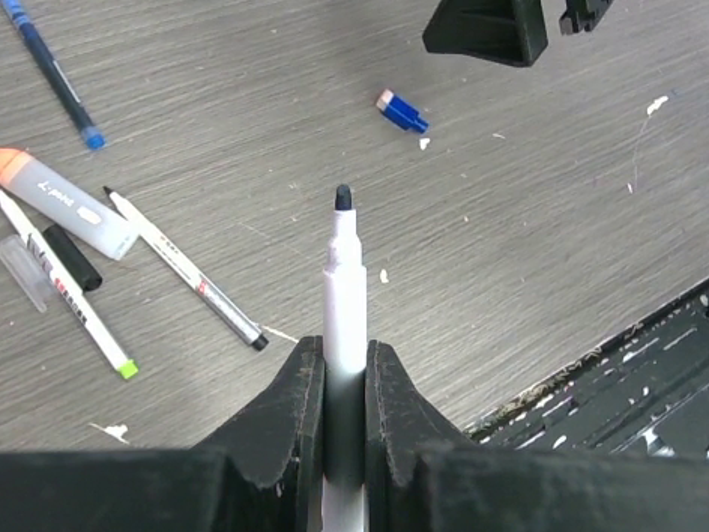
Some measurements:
How far into the scene is pixel column 322, row 203, counting from the camera? A rough figure will do.
15 in

How far is pixel column 143, row 420 from where the picture was taken? A rough figure will do.
13 in

Which one is less deep in the scene, pixel column 66, row 245 or pixel column 278, row 166?
pixel column 66, row 245

Please determine how far apart pixel column 143, row 420 and pixel column 338, row 495 are. A rough figure will do.
9 in

Tell me the distance from the camera to pixel column 54, row 187. A rough figure will do.
13 in

Pick the farther one: pixel column 595, row 265 or pixel column 338, row 495.
pixel column 595, row 265

